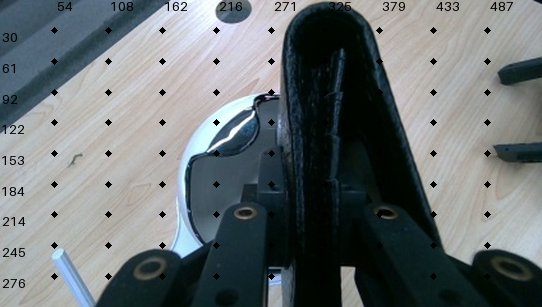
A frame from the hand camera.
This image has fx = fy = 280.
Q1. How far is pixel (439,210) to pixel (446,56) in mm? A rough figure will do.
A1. 187 mm

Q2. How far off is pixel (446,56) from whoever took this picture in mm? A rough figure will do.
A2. 329 mm

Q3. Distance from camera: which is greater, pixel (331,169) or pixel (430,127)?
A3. pixel (430,127)

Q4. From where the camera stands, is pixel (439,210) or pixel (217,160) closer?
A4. pixel (217,160)

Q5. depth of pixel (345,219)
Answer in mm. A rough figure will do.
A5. 80 mm

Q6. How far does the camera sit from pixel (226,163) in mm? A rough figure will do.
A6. 178 mm

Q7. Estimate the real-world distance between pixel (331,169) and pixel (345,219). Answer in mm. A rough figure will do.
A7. 15 mm

